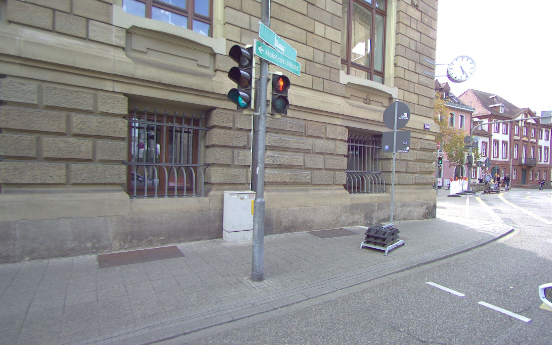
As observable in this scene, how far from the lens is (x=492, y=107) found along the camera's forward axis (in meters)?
47.7

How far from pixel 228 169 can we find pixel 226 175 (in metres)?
0.14

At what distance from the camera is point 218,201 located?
5.91 meters

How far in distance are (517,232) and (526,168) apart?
56404mm

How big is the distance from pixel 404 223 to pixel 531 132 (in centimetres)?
5939

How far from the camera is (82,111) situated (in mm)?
4684

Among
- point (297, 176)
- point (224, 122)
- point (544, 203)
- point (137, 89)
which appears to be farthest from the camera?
point (544, 203)

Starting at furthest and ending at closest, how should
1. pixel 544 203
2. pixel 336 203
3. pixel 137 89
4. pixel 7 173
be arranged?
pixel 544 203, pixel 336 203, pixel 137 89, pixel 7 173

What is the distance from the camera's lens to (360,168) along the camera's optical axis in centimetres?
962

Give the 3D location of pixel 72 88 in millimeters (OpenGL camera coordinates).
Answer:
(-3311, 1337, -4563)

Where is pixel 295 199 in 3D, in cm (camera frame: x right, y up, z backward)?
(43, -58, -681)

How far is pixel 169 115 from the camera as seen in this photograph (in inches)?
241

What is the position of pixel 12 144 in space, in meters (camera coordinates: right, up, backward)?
(-3.95, 0.43, -4.21)

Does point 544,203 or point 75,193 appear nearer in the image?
point 75,193

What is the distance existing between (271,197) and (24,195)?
4.24m

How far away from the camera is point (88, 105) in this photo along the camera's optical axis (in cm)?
468

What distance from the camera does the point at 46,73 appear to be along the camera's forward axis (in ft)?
14.3

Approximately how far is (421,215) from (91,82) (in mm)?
10050

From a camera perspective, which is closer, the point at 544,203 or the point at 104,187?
the point at 104,187

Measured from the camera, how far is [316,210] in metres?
7.22

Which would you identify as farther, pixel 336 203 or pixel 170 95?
pixel 336 203

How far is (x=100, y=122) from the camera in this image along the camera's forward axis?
482cm

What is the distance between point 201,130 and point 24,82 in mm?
2953
